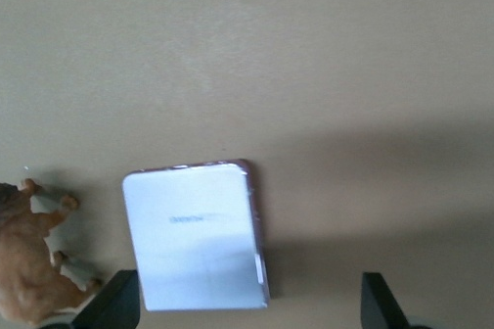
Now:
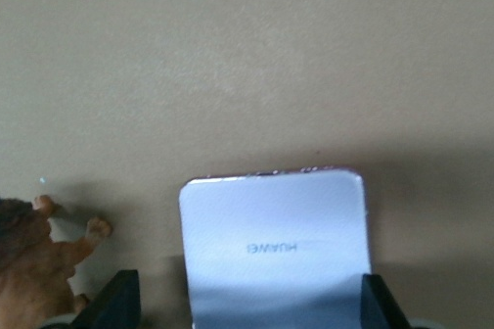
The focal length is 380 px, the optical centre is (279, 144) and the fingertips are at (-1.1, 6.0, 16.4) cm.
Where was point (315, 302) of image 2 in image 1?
[217, 255]
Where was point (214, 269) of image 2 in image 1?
[149, 234]
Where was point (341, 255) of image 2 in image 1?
[232, 223]
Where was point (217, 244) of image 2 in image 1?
[149, 217]
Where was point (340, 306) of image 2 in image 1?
[234, 258]
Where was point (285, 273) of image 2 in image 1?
[196, 236]
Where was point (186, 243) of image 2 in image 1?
[129, 216]
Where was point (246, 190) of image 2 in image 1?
[166, 180]
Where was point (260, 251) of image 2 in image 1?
[178, 221]
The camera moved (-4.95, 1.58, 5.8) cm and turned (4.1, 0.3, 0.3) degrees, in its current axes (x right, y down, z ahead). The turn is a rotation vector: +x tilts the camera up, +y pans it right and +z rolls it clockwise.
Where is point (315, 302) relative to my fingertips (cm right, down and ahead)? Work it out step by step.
Same point in image 1: (217, 255)
Lens distortion: small
Corrected for the turn = (217, 255) rotated by (-4.1, -0.3, -0.3) degrees = (214, 286)
Shift in x = 214 - 315 = -101 px
Pixels from centre = 214 - 279 = -65 px
Depth = (focal length * move right - pixels from centre * move ahead) / shift = (380 * (-4.95) - (-65) * 5.8) / (-101) = (-1881 - (-377)) / (-101) = -1504 / (-101) = 14.9 cm
Right of the camera = (x - centre x) * depth / focal length = (315 - 279) * 14.9 / 380 = 1.4 cm
Down from the camera = (y - centre y) * depth / focal length = (302 - 144) * 14.9 / 380 = 6.2 cm
From the fingertips = (right, down, depth) - fingertips = (1.4, 6.2, 14.9) - (-1.1, 6.0, 16.4) = (2.5, 0.2, -1.5) cm
Between the fingers? maybe
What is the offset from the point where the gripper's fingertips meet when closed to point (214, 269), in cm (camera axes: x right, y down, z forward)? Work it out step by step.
Same point in image 1: (149, 234)
Lens distortion: small
Corrected for the turn = (149, 234) rotated by (-4.1, -0.3, -0.3) degrees = (145, 264)
Shift in x = 145 - 214 = -69 px
Pixels from centre = 145 - 279 = -134 px
Depth = (focal length * move right - pixels from centre * move ahead) / shift = (380 * (-4.95) - (-134) * 5.8) / (-69) = (-1881 - (-777.2)) / (-69) = -1103.8 / (-69) = 16.0 cm
Right of the camera = (x - centre x) * depth / focal length = (214 - 279) * 16.0 / 380 = -2.7 cm
Down from the camera = (y - centre y) * depth / focal length = (269 - 144) * 16.0 / 380 = 5.3 cm
From the fingertips = (right, down, depth) - fingertips = (-2.7, 5.3, 16.0) - (-1.1, 6.0, 16.4) = (-1.6, -0.7, -0.4) cm
Between the fingers? yes
